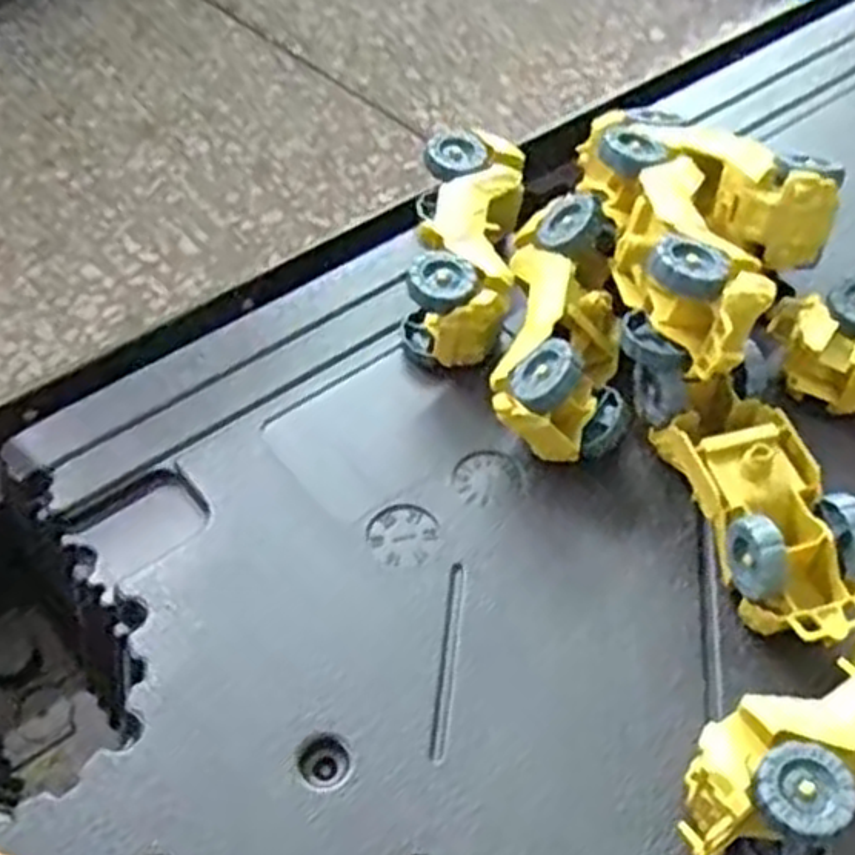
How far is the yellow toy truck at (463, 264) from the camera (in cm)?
62.7
